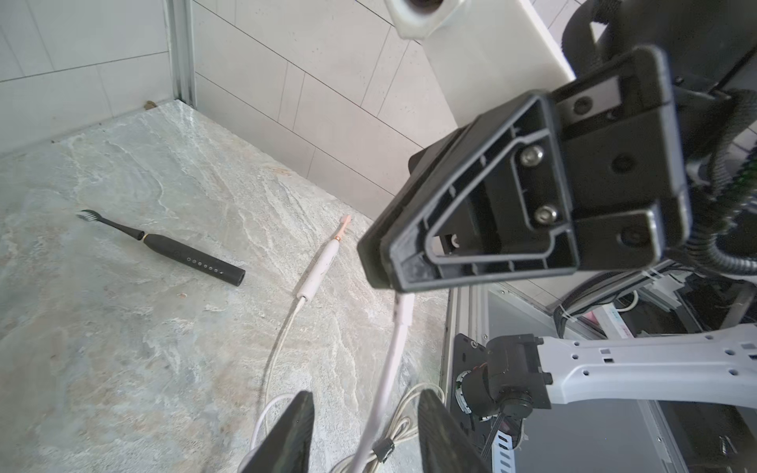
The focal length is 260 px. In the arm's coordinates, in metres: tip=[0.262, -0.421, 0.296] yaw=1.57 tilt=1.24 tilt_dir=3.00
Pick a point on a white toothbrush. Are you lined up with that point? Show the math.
White toothbrush: pixel (321, 270)
Where the gripper would land if lowered straight down: (269, 470)
Offset right in the image ≈ 0.020 m
Offset up in the image ≈ 0.239 m
Image right, in the arm's axes = (cos(yaw), sin(yaw)) = (cos(1.57), sin(1.57)) = (0.001, 1.000)
Image up, in the arm's axes = (-sin(yaw), cos(yaw)) = (-1.000, 0.001)
Move = offset right × image right + offset up × image up = 0.020 × (0.001, 1.000) + 0.239 × (-1.000, 0.001) = (-0.239, 0.020) m
New position = tip + move = (0.262, -0.421) + (-0.239, 0.020) = (0.023, -0.401) m
Length of the move = √((-0.239)² + 0.020²) = 0.240 m
Lined up (within 0.02 m)? 0.240 ≥ 0.02, so no
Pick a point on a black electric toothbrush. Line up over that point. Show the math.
Black electric toothbrush: pixel (192, 262)
Where the gripper would land if lowered straight down: (269, 470)
Offset right in the image ≈ -0.155 m
Offset up in the image ≈ 0.204 m
Image right, in the arm's axes = (cos(yaw), sin(yaw)) = (cos(1.57), sin(1.57)) = (0.001, 1.000)
Image up, in the arm's axes = (-sin(yaw), cos(yaw)) = (-1.000, 0.001)
Move = offset right × image right + offset up × image up = -0.155 × (0.001, 1.000) + 0.204 × (-1.000, 0.001) = (-0.204, -0.155) m
New position = tip + move = (0.262, -0.421) + (-0.204, -0.155) = (0.058, -0.576) m
Length of the move = √((-0.204)² + (-0.155)²) = 0.256 m
Lined up before the move (within 0.02 m)? 0.256 ≥ 0.02, so no
